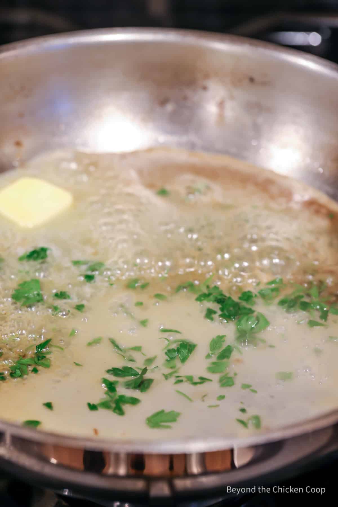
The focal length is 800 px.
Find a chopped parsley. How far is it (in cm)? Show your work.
Position in the image: (162, 418)
Opposite edges: (146, 423), (180, 414)
Size in pixels = sqrt((180 - 146)^2 + (423 - 414)^2) = 35 px
Real size ≈ 1.9 cm
Distance from the camera = focal length * real size / size in pixels = 800 * 1.9 / 35 = 43.4 cm
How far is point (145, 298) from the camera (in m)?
0.533
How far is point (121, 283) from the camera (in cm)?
54.5
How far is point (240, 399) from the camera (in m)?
0.457
